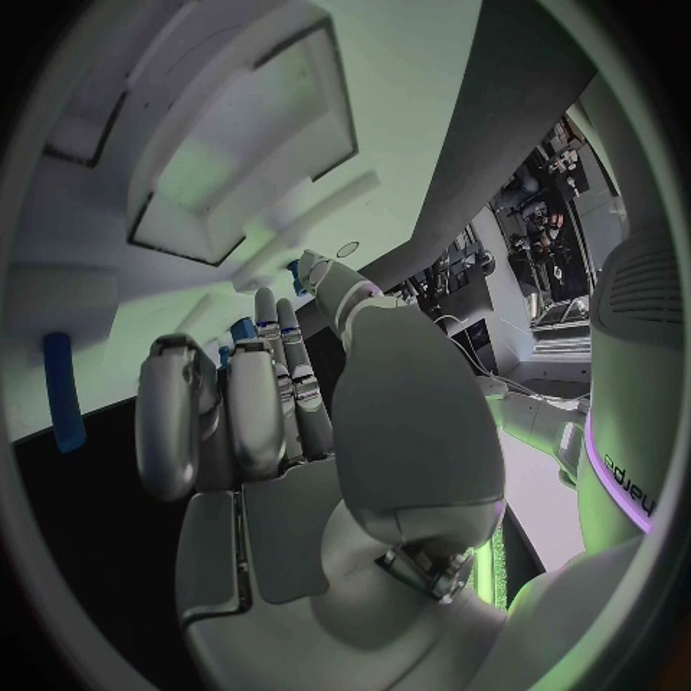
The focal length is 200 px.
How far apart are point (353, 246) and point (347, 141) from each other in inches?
4.73

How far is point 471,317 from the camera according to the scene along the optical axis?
1325 millimetres

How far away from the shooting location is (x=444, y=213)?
217mm

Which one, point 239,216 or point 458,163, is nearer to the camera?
point 239,216

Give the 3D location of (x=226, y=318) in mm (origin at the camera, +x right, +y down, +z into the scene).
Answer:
(-101, -18, 155)

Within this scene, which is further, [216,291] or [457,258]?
[457,258]

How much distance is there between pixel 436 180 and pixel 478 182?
8.9cm

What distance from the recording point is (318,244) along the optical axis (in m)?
0.130

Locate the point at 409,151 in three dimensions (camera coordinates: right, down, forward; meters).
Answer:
(0.041, -0.091, 0.088)

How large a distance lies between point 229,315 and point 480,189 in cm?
30.9

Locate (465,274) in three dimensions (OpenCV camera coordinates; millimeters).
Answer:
(967, -436, 1274)

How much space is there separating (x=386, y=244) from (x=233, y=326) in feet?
0.609

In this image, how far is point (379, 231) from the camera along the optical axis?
0.565ft

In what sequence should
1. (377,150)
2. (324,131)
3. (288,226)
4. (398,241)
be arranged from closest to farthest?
1. (324,131)
2. (377,150)
3. (288,226)
4. (398,241)

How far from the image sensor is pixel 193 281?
0.094 metres

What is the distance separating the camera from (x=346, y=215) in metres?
0.115

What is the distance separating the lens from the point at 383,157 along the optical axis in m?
0.086

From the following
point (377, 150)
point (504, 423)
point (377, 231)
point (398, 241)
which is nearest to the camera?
point (377, 150)

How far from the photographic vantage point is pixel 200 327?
14.1cm

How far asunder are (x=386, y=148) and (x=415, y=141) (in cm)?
2.0

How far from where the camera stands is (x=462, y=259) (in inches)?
49.62

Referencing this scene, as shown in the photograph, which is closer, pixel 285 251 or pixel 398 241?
pixel 285 251

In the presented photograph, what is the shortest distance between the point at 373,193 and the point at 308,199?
0.047 m
